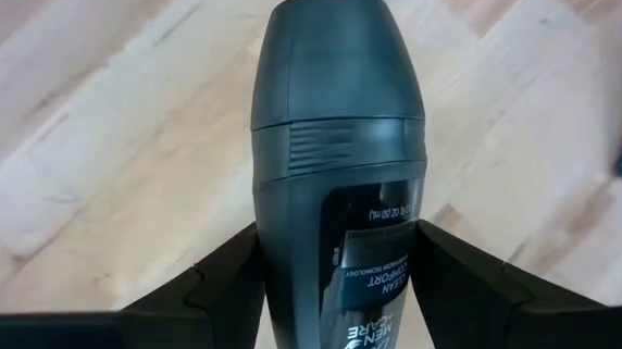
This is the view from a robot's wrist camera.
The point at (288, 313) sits nine centimetres from the camera.
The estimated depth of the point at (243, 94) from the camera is eighteen centimetres.
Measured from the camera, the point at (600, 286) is eighteen centimetres away.
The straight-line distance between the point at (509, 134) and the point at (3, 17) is twenty-seven centimetres.
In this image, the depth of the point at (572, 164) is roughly nineteen centimetres.
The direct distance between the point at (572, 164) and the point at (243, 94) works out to eighteen centimetres.
